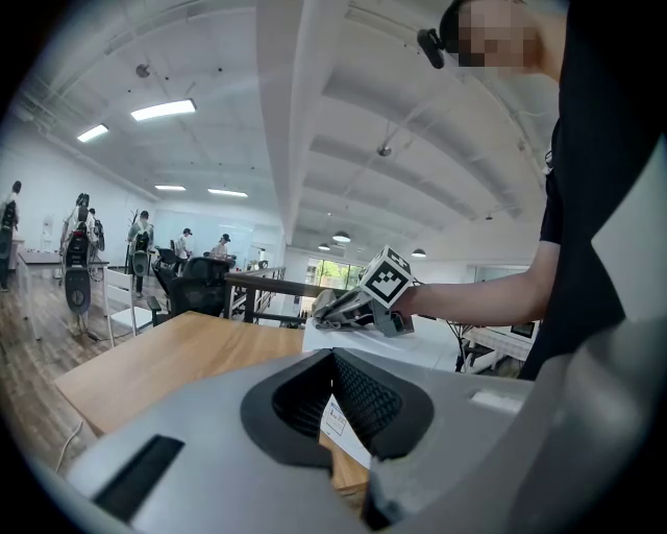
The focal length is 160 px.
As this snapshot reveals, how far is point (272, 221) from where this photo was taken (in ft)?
16.787

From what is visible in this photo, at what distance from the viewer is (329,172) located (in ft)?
12.021

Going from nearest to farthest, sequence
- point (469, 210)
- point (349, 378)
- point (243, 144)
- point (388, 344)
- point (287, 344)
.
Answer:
point (349, 378), point (388, 344), point (287, 344), point (243, 144), point (469, 210)

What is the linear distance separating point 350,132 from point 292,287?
3.051 meters

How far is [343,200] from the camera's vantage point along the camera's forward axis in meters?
4.678

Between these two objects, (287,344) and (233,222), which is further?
(233,222)

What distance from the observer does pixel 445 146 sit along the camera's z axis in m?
2.009

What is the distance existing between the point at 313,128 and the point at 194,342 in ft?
11.415

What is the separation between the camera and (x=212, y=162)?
328.0 centimetres

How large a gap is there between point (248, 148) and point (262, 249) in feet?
10.250

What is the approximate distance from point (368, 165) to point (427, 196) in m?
2.018

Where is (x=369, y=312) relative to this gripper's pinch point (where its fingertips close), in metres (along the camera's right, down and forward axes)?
(0.059, 0.030, 0.175)

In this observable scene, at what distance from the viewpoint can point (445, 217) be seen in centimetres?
449.1

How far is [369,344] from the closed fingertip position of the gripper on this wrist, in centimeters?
17.9

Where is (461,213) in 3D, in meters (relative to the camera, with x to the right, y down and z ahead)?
(4.017, -1.730, 4.027)

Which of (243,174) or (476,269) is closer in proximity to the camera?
(243,174)

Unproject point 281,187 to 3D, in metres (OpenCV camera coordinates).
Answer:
(-0.721, -1.131, 2.003)

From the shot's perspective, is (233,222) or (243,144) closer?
(243,144)

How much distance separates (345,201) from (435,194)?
2.607 metres

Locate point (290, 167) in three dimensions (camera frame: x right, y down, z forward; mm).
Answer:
(-498, -1161, 1603)

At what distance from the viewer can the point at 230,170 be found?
3714 mm

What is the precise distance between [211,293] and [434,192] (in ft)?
15.913

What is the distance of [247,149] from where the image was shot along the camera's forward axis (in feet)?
9.659

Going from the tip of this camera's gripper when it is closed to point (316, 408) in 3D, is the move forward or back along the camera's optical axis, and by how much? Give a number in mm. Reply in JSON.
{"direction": "back", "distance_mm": 30}

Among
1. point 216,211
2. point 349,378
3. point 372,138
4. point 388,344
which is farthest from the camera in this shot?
point 216,211

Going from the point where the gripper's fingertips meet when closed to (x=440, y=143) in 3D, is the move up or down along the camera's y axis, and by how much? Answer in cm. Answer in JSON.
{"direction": "up", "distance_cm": 221.0}

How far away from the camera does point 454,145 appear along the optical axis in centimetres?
193.7
